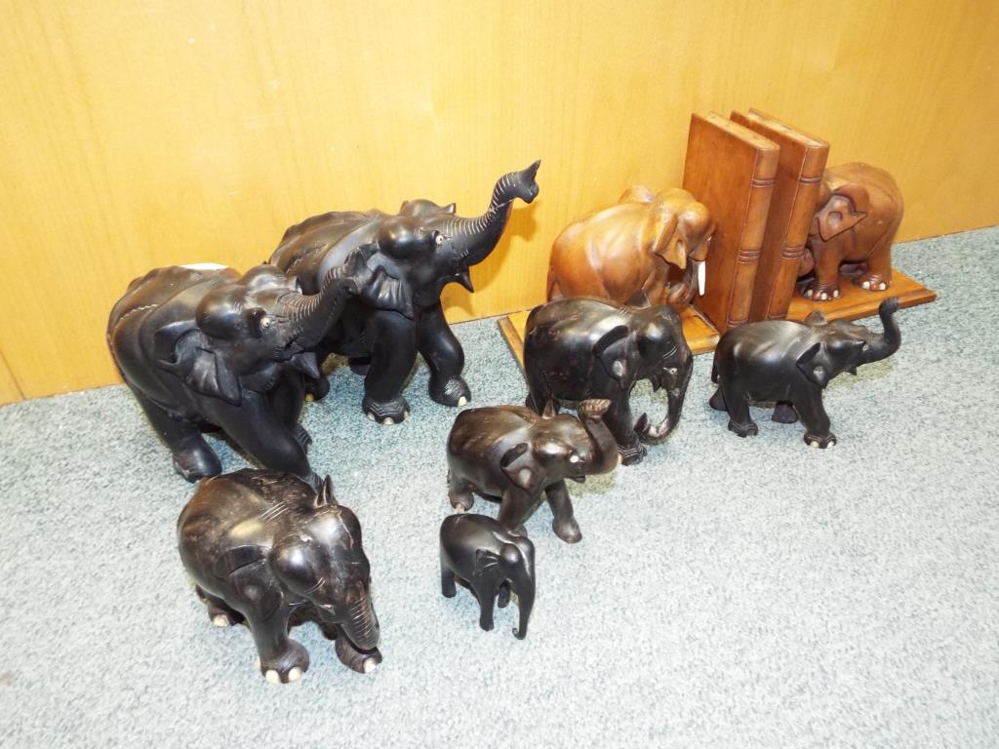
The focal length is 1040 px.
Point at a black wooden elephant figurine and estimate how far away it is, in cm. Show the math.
Position in the image: (401, 288)
Edge pixels: (321, 396), (535, 162)
Apparent span = √((535 − 321)² + (396 − 162)²) = 317 px
Real span ≈ 20.2 cm
Depth = focal length × real span ÷ apparent span = 1040 × 20.2 ÷ 317 = 66.3 cm
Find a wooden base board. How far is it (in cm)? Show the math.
Position in the image: (799, 310)
Edge pixels: (508, 340), (934, 293)
Apparent span = √((934 − 508)² + (340 − 293)²) = 429 px
Real span ≈ 33.8 cm
Depth = focal length × real span ÷ apparent span = 1040 × 33.8 ÷ 429 = 81.9 cm
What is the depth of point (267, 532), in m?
0.541
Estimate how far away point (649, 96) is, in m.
0.770
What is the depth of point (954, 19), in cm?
81.6
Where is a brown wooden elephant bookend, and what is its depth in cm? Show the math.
Position in the image: (635, 249)
Edge pixels: (549, 273), (713, 229)
Apparent span = √((713 − 549)² + (273 − 229)²) = 170 px
Real span ≈ 11.8 cm
Depth = focal length × real span ÷ apparent span = 1040 × 11.8 ÷ 170 = 72.2 cm
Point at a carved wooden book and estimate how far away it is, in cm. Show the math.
Position in the image: (734, 208)
Edge pixels: (727, 120), (734, 326)
Apparent span = √((734 − 727)² + (326 − 120)²) = 206 px
Real span ≈ 15.0 cm
Depth = focal length × real span ÷ apparent span = 1040 × 15.0 ÷ 206 = 75.7 cm
